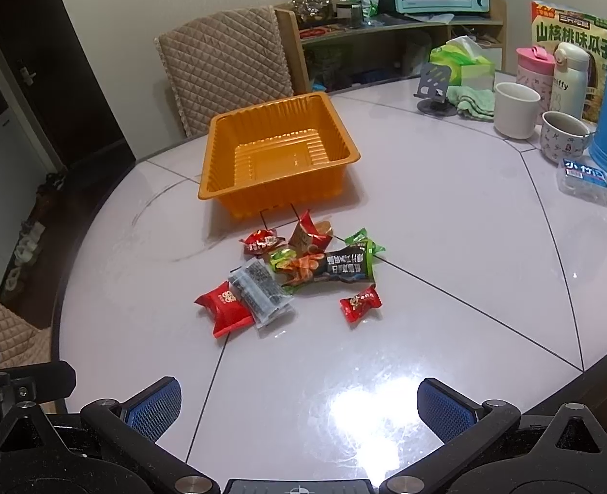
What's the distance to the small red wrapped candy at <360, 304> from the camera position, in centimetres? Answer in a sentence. The small red wrapped candy at <360, 304> lies at roughly 35.6cm from the camera.
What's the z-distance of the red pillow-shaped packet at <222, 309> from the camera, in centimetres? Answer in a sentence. Judging by eye, the red pillow-shaped packet at <222, 309> is 37.2cm from the camera.
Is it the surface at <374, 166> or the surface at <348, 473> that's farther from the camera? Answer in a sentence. Of the surface at <374, 166> and the surface at <348, 473>, the one with the larger depth is the surface at <374, 166>.
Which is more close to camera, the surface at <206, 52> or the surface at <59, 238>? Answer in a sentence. Between the surface at <206, 52> and the surface at <59, 238>, the lens is nearest to the surface at <206, 52>.
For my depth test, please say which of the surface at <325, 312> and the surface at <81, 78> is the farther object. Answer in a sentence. Out of the surface at <325, 312> and the surface at <81, 78>, the one further from the camera is the surface at <81, 78>.
